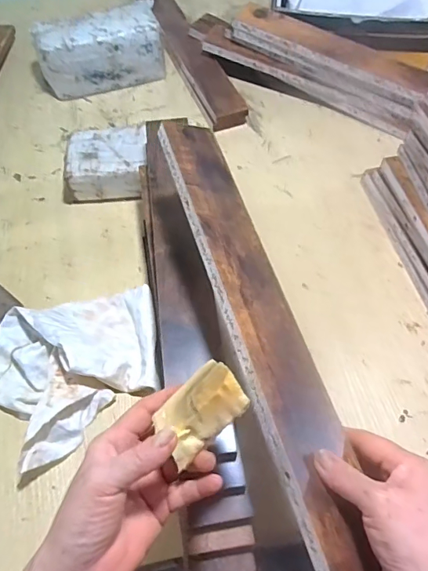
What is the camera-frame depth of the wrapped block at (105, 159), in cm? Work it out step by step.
Edges: (64, 164), (145, 164)
Physical size across the line of sight ~ 12.6 cm
Size in the image = 145 - 64 = 81 px
Focal length ~ 460 px
Distance = focal length * physical size / size in the image = 460 * 12.6 / 81 = 71.6 cm
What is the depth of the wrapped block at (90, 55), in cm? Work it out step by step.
Edges: (38, 65), (160, 37)
Physical size across the line of sight ~ 22.5 cm
Size in the image = sqrt((160 - 38)**2 + (65 - 37)**2) = 125 px
Distance = focal length * physical size / size in the image = 460 * 22.5 / 125 = 82.8 cm
